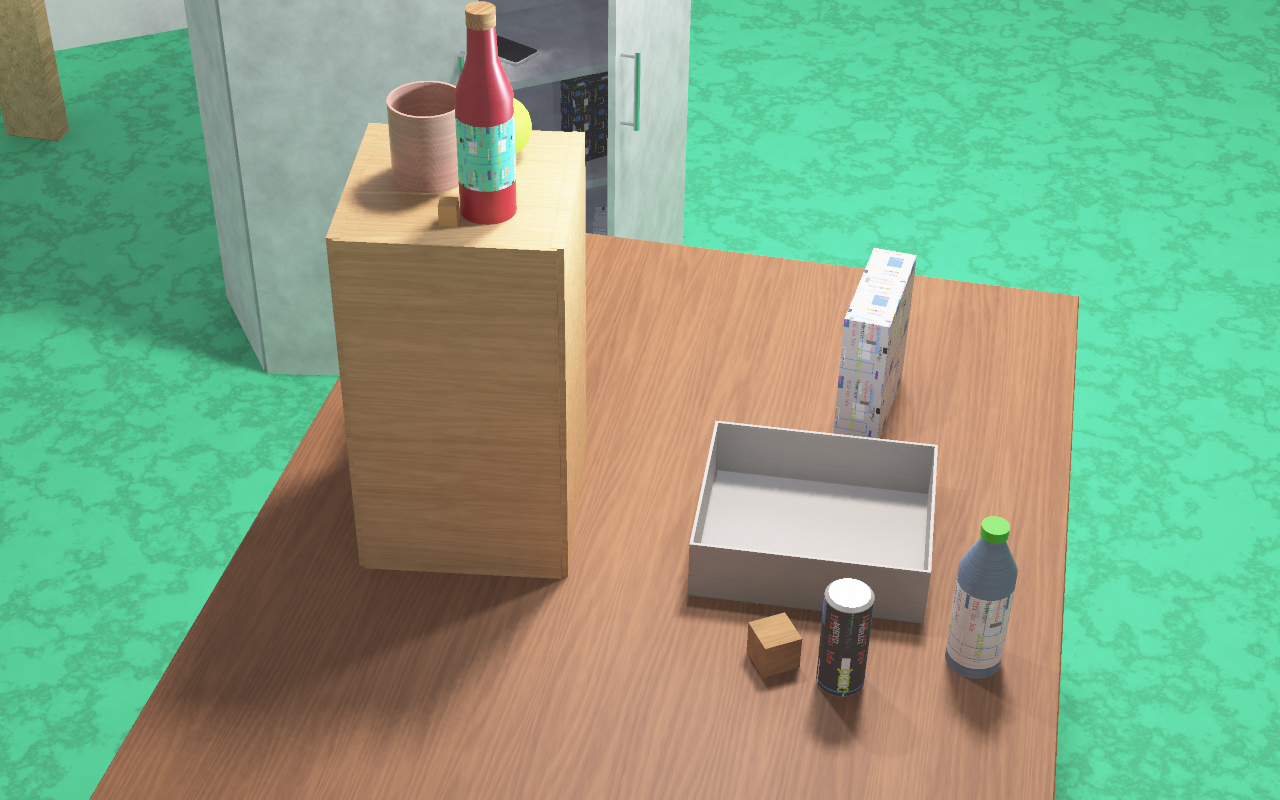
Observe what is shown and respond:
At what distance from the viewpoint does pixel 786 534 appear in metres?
2.23

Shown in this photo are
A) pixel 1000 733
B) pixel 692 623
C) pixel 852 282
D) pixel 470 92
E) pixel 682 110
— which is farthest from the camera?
pixel 682 110

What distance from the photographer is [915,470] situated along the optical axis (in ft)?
7.46

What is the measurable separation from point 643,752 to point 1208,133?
3.06 metres

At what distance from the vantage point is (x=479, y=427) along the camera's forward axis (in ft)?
6.68

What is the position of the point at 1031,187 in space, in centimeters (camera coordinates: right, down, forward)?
(90.6, -49.2, 426.8)

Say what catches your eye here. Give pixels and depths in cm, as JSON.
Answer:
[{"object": "bottle", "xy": [484, 124], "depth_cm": 185.9}, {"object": "bin", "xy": [814, 518], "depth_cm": 225.4}]

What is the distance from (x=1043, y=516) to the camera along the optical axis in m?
2.27

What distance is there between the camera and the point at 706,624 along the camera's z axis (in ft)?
6.91

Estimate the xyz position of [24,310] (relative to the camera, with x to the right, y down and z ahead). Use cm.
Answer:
(-127.2, -18.5, 380.9)

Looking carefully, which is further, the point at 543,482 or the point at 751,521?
the point at 751,521

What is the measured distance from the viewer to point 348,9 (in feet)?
10.39

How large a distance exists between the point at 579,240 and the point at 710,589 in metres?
0.43

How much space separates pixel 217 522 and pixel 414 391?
1390mm

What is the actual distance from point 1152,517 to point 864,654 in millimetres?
1511

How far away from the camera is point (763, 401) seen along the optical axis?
244.7 cm

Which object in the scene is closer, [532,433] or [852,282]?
[532,433]

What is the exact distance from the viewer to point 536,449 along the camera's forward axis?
2.05 metres
